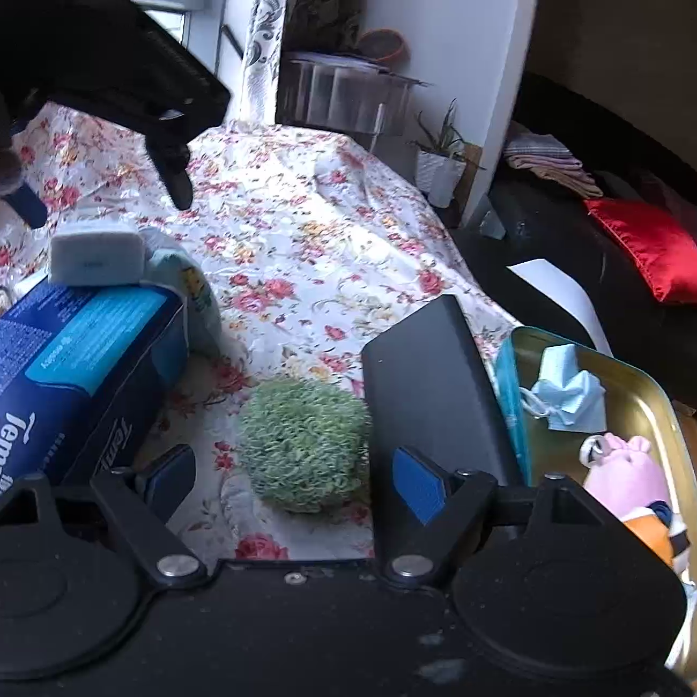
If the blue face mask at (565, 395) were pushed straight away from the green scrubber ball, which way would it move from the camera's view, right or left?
right

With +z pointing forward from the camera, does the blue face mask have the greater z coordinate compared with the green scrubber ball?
yes

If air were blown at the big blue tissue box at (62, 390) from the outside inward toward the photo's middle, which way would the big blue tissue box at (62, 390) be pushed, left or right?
right

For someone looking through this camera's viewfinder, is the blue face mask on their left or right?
right

